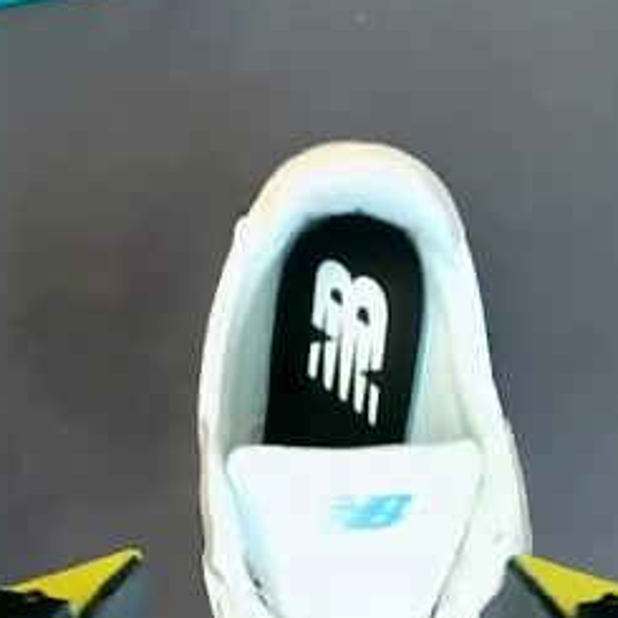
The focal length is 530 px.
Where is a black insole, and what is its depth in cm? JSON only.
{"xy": [349, 314], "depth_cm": 19.8}
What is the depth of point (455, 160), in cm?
24.0
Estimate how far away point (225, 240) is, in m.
0.238
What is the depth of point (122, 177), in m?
0.235
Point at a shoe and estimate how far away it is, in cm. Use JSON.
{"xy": [359, 465], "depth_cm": 13.7}
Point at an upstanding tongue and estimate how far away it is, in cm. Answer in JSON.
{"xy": [354, 530], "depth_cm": 14.0}
